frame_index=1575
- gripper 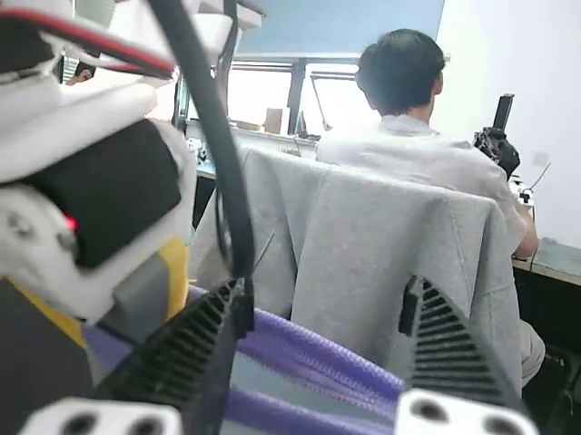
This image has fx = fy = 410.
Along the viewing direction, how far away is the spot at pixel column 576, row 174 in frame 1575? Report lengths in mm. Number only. 1496
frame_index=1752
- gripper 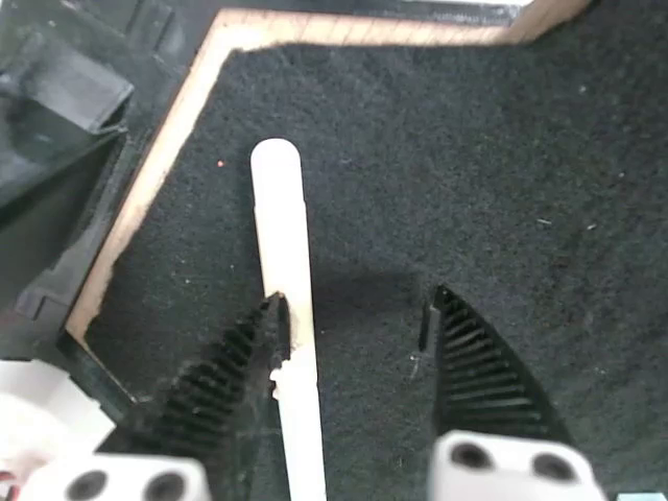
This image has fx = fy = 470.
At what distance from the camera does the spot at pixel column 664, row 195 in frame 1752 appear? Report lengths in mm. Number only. 122
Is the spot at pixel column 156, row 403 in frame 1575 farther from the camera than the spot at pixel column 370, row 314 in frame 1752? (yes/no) No
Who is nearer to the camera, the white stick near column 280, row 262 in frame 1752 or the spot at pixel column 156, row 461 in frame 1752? spot at pixel column 156, row 461 in frame 1752
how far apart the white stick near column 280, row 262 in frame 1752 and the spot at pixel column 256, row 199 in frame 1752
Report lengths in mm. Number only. 19
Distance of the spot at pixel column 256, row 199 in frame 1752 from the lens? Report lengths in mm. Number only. 124
